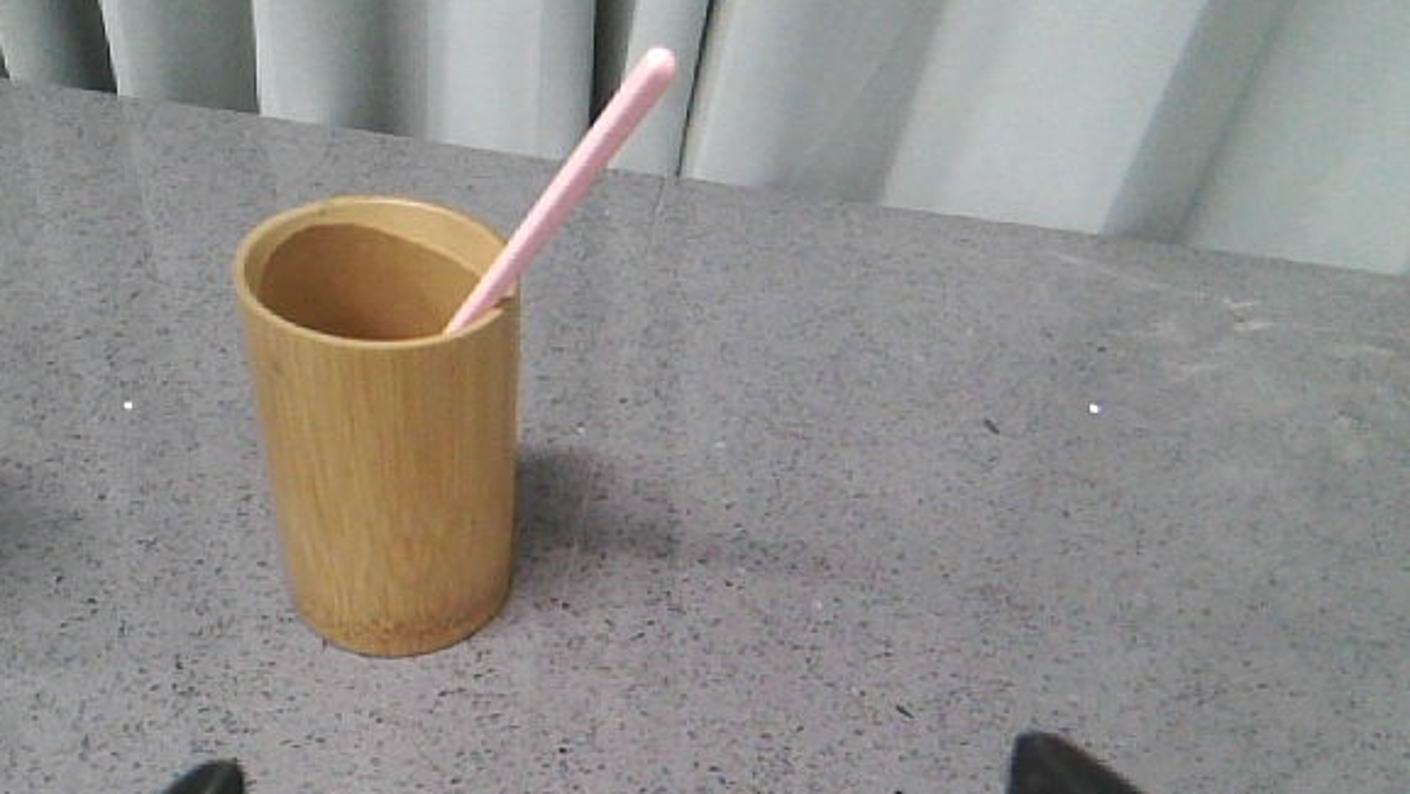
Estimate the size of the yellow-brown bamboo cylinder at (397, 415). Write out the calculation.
Physical size: about 14.8 cm
Edge pixels: (360, 196), (437, 649)
Apparent size = sqrt((437 - 360)^2 + (649 - 196)^2) = 459 px
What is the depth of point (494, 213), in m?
0.626
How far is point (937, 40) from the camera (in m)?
0.645
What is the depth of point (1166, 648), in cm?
44.1
